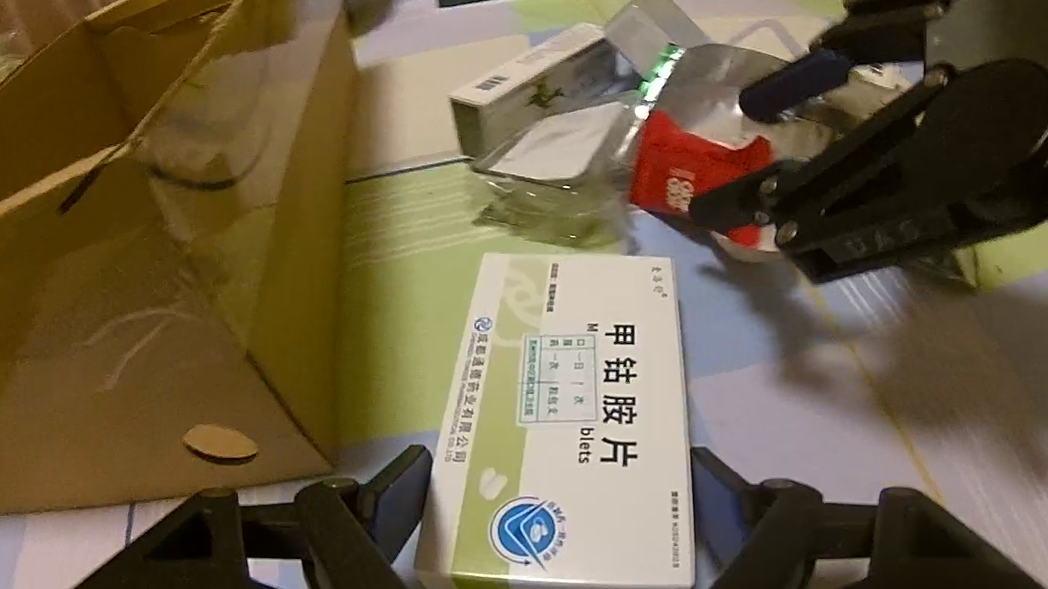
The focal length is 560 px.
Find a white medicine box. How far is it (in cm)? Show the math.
Pixel: (572, 415)
Opposite edges: (442, 430), (687, 432)
Size in the image = √((687 - 442)² + (432 - 430)²) = 245 px
Physical size ≈ 6.8 cm
Depth = focal length · physical size / size in the image = 560 · 6.8 / 245 = 15.5 cm
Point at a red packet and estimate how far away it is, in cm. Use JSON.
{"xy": [678, 174], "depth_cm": 21.2}
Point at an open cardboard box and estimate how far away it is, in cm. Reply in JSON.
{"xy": [158, 219], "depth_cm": 9.0}
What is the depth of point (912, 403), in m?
0.181
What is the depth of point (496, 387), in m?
0.162
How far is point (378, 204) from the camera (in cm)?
27.8
